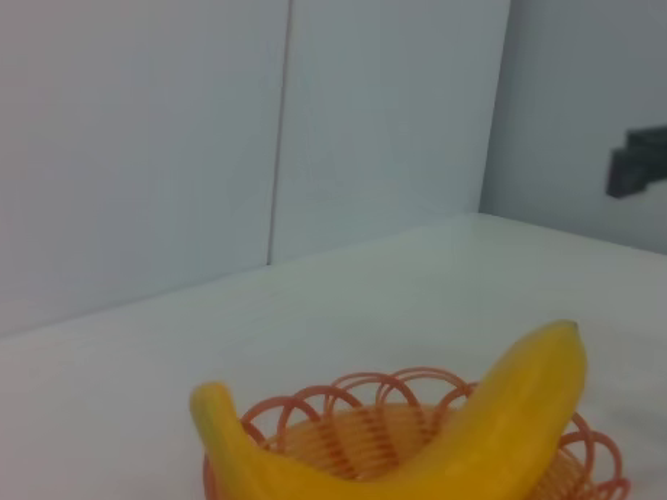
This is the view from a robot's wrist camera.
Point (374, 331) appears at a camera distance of 57.8 centimetres.
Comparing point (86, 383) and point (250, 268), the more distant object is point (250, 268).
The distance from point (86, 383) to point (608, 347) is 33.8 centimetres.
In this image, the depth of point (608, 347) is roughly 59.4 centimetres.
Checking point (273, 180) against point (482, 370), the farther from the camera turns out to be point (273, 180).
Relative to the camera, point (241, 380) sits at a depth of 48.3 centimetres.
